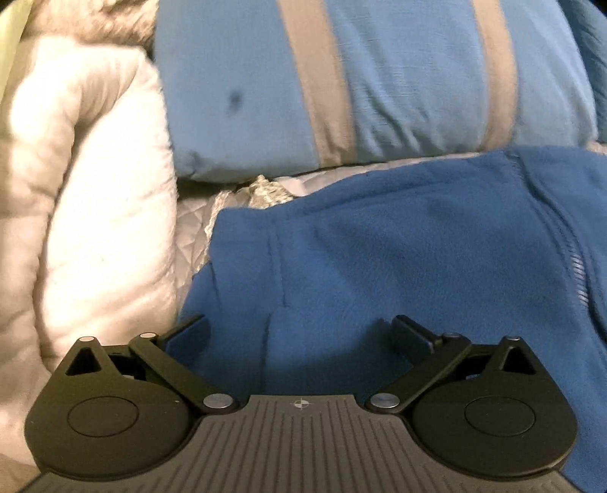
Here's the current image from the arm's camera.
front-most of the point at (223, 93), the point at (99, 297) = the point at (99, 297)
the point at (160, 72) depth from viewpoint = 23 centimeters
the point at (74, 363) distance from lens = 6 centimeters
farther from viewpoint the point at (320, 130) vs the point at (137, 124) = the point at (320, 130)
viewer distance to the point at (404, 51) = 20 centimeters
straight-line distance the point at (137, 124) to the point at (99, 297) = 14 centimeters
